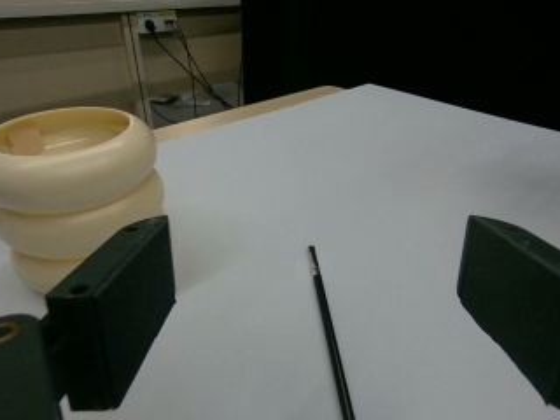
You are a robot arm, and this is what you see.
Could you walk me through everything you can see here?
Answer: A thin black brush lies on a white tabletop between two dark gripper jaws, and a cream-coloured ringed container stands to the left. Behind the table there is a wall outlet with dark cables hanging from it. A large black area fills the upper right of the background.
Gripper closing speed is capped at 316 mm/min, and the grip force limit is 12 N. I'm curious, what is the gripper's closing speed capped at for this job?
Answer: The closing speed is capped at 316 mm/min.
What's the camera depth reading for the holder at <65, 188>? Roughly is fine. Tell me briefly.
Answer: Estimated at 8 in.
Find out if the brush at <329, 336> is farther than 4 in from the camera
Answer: yes
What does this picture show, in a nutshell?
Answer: It shows a robot gripper's view of a slim black brush and a cream ringed container on a white tabletop.
